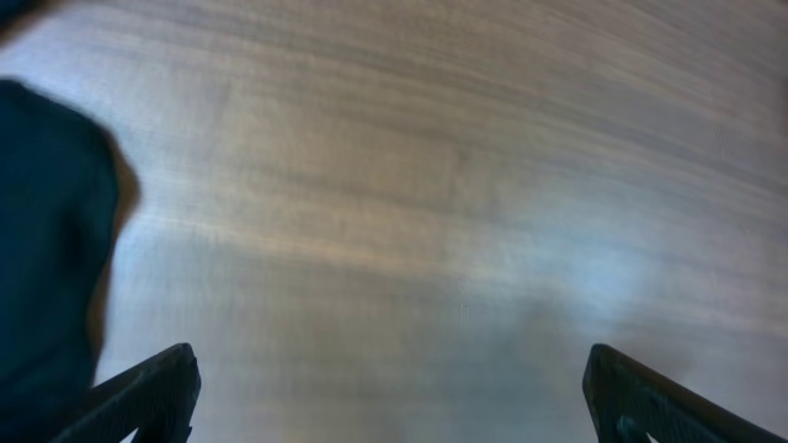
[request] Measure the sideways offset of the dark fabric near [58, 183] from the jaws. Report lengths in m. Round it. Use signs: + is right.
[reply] -0.16
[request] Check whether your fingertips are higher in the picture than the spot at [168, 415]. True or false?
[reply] True.
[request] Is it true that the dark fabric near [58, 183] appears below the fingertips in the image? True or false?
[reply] False.
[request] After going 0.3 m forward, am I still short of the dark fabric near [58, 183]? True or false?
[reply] False.
